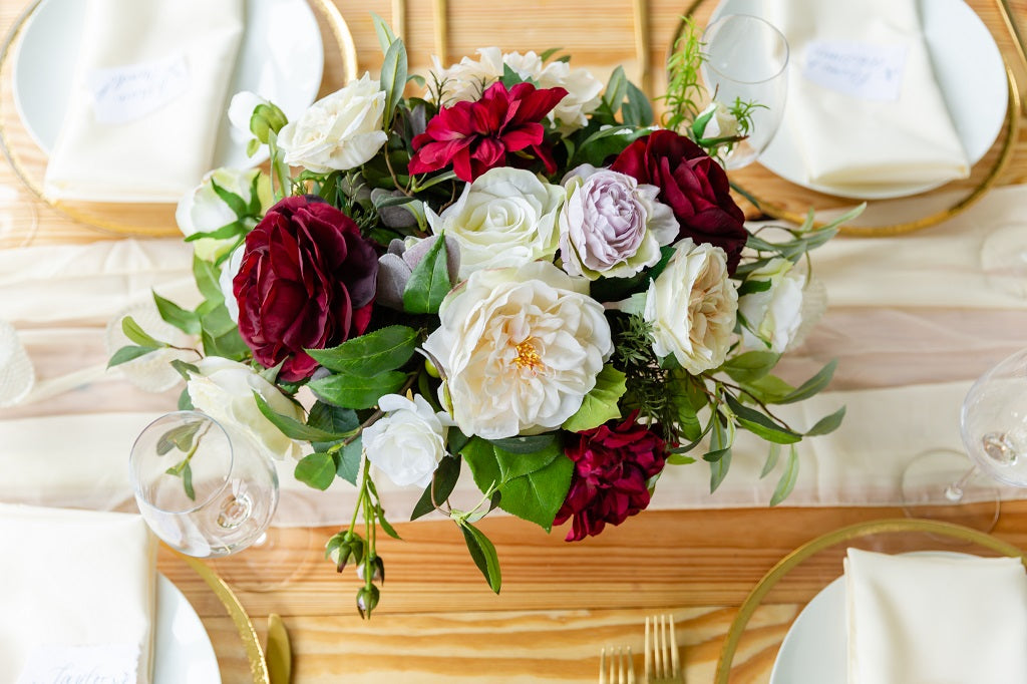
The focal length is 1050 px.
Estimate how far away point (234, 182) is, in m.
0.830
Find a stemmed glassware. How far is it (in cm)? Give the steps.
Pixel: (744, 82)
Endpoints: (742, 14), (746, 164)
Size in the image = sqrt((746 - 742)^2 + (164 - 14)^2) = 150 px
Actual size: about 13.0 cm
Distance = focal length * actual size / size in the image = 1050 * 13.0 / 150 = 91.0 cm
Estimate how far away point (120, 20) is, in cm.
109.2
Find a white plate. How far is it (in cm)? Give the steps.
Pixel: (181, 641)
Endpoints: (162, 575), (193, 681)
Size in the image = sqrt((193 - 162)^2 + (681 - 575)^2) = 110 px
Actual size: about 9.2 cm
Distance = focal length * actual size / size in the image = 1050 * 9.2 / 110 = 87.8 cm
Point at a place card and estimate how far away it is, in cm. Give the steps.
Pixel: (81, 665)
Endpoints: (23, 668), (137, 663)
Size in the image = sqrt((137 - 23)^2 + (668 - 663)^2) = 114 px
Actual size: about 9.4 cm
Distance = focal length * actual size / size in the image = 1050 * 9.4 / 114 = 86.6 cm
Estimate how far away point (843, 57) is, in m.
1.115
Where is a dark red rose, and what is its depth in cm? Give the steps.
Pixel: (304, 284)
Endpoints: (282, 378), (325, 202)
Size in the image = sqrt((325 - 282)^2 + (378 - 202)^2) = 181 px
Actual size: about 11.5 cm
Distance = focal length * actual size / size in the image = 1050 * 11.5 / 181 = 66.7 cm
